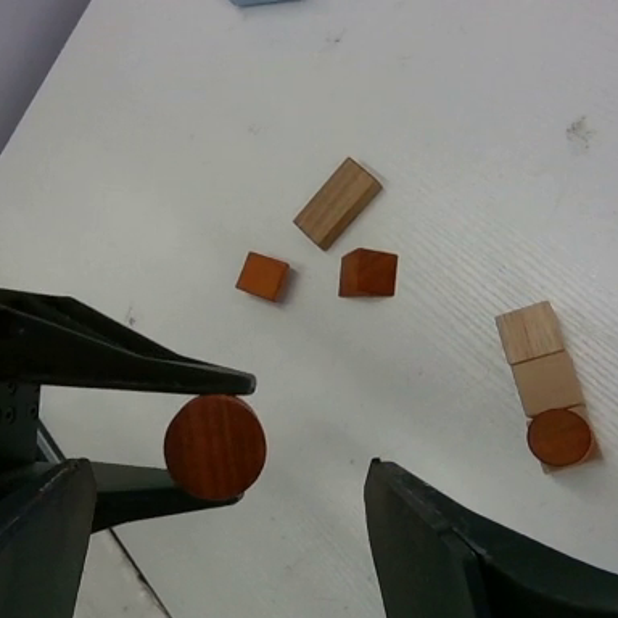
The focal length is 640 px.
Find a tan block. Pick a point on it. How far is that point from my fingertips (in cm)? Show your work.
Where the fingertips would meet: pixel (226, 472), depth ≈ 14.9 cm
Tan block: pixel (547, 382), depth ≈ 34.4 cm
Ahead = object depth - fingertip depth = 34.4 - 14.9 = 19.5 cm
Right of the fingertips ≈ 17.5 cm
Down from the fingertips ≈ -2.1 cm
Distance = √(ahead² + right² + down²) = √(19.5² + 17.5² + (-2.1)²) = 26.3 cm
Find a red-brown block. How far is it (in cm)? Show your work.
Position in the image: (366, 274)
Edge pixels: (341, 272), (395, 272)
Apparent size = 395 - 341 = 54 px
Physical size ≈ 3.5 cm
Depth = focal length × physical size / apparent size = 640 × 3.5 / 54 = 41.5 cm
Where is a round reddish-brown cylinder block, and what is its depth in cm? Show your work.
Position in the image: (216, 446)
Edge pixels: (215, 396), (215, 499)
Apparent size = 499 - 396 = 103 px
Physical size ≈ 2.9 cm
Depth = focal length × physical size / apparent size = 640 × 2.9 / 103 = 18.0 cm
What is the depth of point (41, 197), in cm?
63.9
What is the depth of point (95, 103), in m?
0.610
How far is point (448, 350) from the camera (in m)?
0.404
